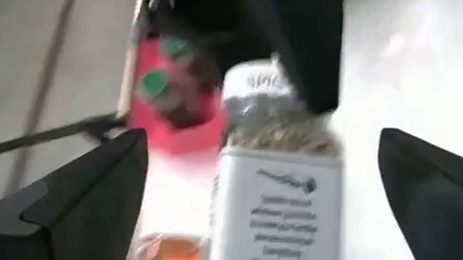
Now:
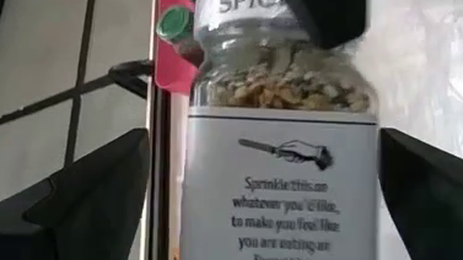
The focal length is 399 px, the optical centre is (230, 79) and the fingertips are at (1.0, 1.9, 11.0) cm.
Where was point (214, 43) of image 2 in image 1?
[237, 108]
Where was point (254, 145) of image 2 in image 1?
[267, 174]
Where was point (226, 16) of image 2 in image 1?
[250, 92]
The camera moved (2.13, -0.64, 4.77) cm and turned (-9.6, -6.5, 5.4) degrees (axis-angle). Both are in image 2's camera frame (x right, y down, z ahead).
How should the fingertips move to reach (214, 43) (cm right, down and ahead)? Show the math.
Same point in image 1: (237, 108)
Lens distortion: small
Corrected for the turn = (237, 108) rotated by (9.6, 6.5, -5.4) degrees = (282, 38)
Disparity in x = 282 - 214 = 68 px
Pixels from centre = 282 - 230 = 52 px
Depth = (focal length × move right - pixels from centre × move ahead) / disparity = (399 × 2.13 - 52 × 4.77) / 68 = (849.87 - 248.04) / 68 = 601.83 / 68 = 8.9 cm
Right of the camera = (x - centre x) × depth / focal length = (214 - 230) × 8.9 / 399 = -0.4 cm
Down from the camera = (y - centre y) × depth / focal length = (43 - 79) × 8.9 / 399 = -0.8 cm
From the fingertips = (right, down, depth) - fingertips = (-0.4, -0.8, 8.9) - (1.0, 1.9, 11.0) = (-1.4, -2.7, -2.1) cm
Would closing now pinch that exact spot? no
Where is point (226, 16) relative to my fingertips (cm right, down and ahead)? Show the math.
Same point in image 1: (250, 92)
Lens distortion: small
Corrected for the turn = (250, 92) rotated by (9.6, 6.5, -5.4) degrees = (294, 20)
Disparity in x = 294 - 226 = 68 px
Pixels from centre = 294 - 230 = 64 px
Depth = (focal length × move right - pixels from centre × move ahead) / disparity = (399 × 2.13 - 64 × 4.77) / 68 = (849.87 - 305.28) / 68 = 544.59 / 68 = 8.0 cm
Right of the camera = (x - centre x) × depth / focal length = (226 - 230) × 8.0 / 399 = -0.1 cm
Down from the camera = (y - centre y) × depth / focal length = (16 - 79) × 8.0 / 399 = -1.3 cm
From the fingertips = (right, down, depth) - fingertips = (-0.1, -1.3, 8.0) - (1.0, 1.9, 11.0) = (-1.1, -3.2, -3.0) cm
Would closing now pinch that exact spot? no
